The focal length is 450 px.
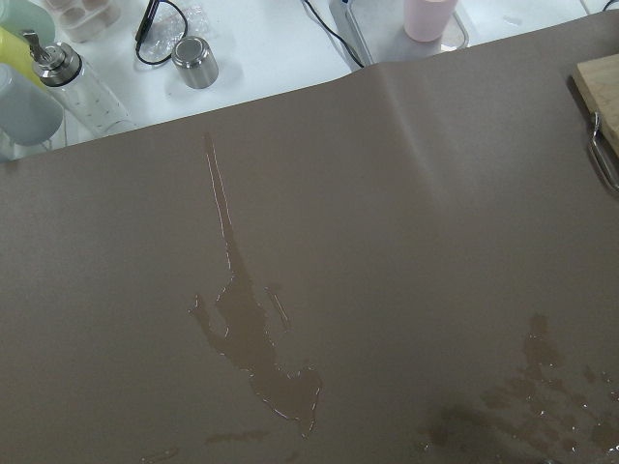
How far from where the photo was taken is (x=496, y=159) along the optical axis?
49.1 cm

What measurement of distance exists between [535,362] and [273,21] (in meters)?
0.60

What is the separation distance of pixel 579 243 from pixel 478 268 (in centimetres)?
10.6

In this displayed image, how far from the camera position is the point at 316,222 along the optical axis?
0.49 m

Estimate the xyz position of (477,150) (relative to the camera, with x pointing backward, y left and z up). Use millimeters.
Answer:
(-497, -185, 93)

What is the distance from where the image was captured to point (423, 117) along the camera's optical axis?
51.5 centimetres

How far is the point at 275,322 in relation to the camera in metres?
0.46

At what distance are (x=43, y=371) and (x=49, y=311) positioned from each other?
6.2 cm

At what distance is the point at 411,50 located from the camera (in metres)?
0.62

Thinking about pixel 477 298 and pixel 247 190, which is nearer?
pixel 477 298

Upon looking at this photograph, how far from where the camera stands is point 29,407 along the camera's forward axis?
45.0cm

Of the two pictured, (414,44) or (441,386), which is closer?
(441,386)

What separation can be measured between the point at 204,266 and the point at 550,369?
0.36 m

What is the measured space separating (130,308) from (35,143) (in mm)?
274

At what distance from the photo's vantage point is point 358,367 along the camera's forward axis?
0.44 m

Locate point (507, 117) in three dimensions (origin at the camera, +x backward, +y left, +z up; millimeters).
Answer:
(-506, -222, 132)

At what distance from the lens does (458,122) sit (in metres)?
0.51

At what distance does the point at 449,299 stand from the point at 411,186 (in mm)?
128

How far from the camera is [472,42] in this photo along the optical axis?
628 mm

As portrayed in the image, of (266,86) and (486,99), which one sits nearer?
(486,99)

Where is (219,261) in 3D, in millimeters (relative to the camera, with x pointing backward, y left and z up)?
(-482, 97, -29)

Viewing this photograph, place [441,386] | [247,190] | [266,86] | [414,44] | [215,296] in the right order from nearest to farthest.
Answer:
[441,386]
[215,296]
[247,190]
[414,44]
[266,86]

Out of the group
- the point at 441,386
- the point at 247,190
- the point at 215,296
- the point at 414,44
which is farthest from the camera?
the point at 414,44
